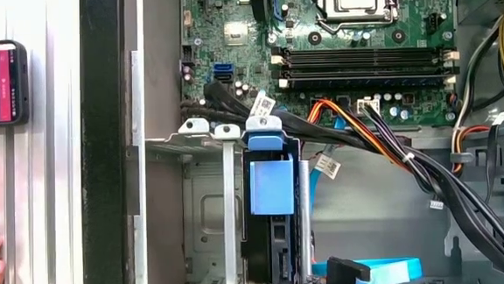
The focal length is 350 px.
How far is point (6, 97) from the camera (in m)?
0.317
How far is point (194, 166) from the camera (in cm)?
32.3
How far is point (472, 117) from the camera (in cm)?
31.2
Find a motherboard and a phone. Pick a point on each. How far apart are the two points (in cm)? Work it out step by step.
Motherboard: at (351, 28), depth ≈ 30.8 cm
Phone: at (9, 94), depth ≈ 31.7 cm
Offset across the image ≈ 32.0 cm
Depth offset = 31.7 - 30.8 = 0.9 cm
Total distance = √(offset across the image² + depth offset²) = √(32.0² + 0.9²) = 32.0 cm
